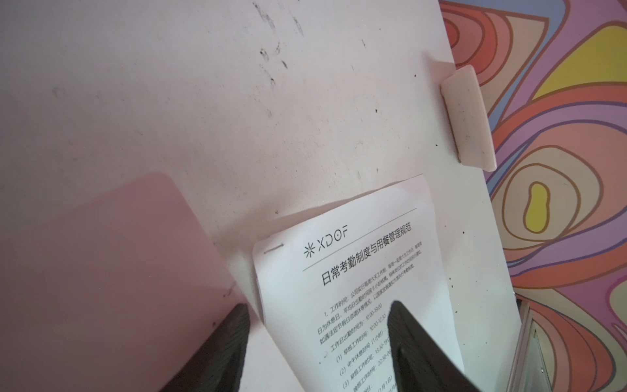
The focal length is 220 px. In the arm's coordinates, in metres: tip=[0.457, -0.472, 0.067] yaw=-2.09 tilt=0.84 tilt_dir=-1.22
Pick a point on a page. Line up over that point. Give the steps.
Page: pixel (360, 257)
Spot straight below the gripper: (266, 292)
Offset right in the picture ≈ 0.083 m
Offset up in the picture ≈ 0.013 m
Picture right, in the arm's axes = (cos(yaw), sin(yaw)) = (cos(-2.09), sin(-2.09)) = (-0.496, -0.868)
Picture up, in the arm's axes = (-sin(yaw), cos(yaw)) = (0.868, -0.496)
Move = offset right * picture right + offset up * picture up = 0.083 * (-0.496, -0.868) + 0.013 * (0.868, -0.496) = (-0.030, -0.078) m
Target = tip + move = (0.457, -0.472) + (-0.030, -0.078) = (0.427, -0.550) m
Length of the move = sqrt((-0.030)^2 + (-0.078)^2) = 0.084 m
Lined up already (within 0.02 m)? 0.084 >= 0.02, so no
